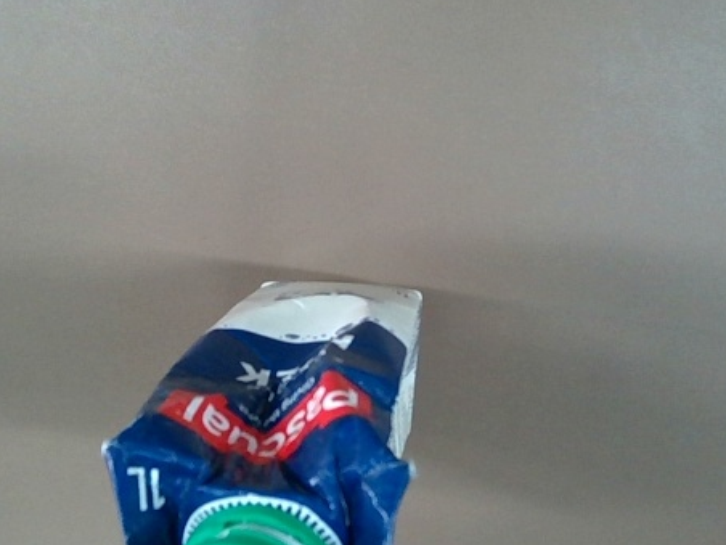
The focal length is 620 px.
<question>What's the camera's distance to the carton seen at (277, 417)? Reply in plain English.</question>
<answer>From where the picture was taken, the carton seen at (277, 417) is about 136 mm away.</answer>
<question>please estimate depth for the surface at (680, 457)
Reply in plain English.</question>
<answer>Measured from the camera, the surface at (680, 457) is 346 mm away.</answer>
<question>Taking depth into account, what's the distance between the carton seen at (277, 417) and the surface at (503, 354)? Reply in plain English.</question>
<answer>The real-world distance between the carton seen at (277, 417) and the surface at (503, 354) is approximately 216 mm.</answer>
